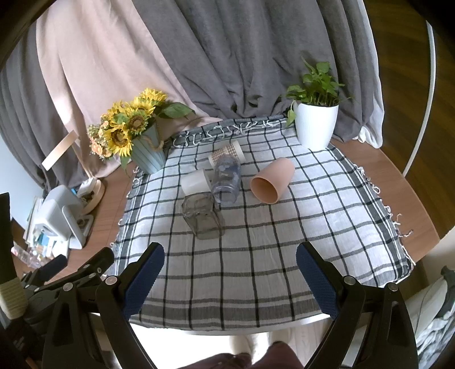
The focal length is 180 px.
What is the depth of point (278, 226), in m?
0.352
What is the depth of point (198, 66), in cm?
42.2
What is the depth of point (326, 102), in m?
0.398
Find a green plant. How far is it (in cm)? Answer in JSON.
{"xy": [316, 125], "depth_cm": 41.8}
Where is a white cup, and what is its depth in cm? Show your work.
Pixel: (195, 182)
Endpoints: (181, 187), (209, 178)
Size in the image = √((209 − 181)² + (187 − 178)²) = 29 px
Physical size ≈ 7.2 cm
Depth = focal length × physical size / size in the image = 180 × 7.2 / 29 = 44.7 cm
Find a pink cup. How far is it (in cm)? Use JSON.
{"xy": [272, 182], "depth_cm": 34.6}
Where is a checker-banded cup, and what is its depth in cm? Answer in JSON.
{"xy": [227, 152], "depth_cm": 46.2}
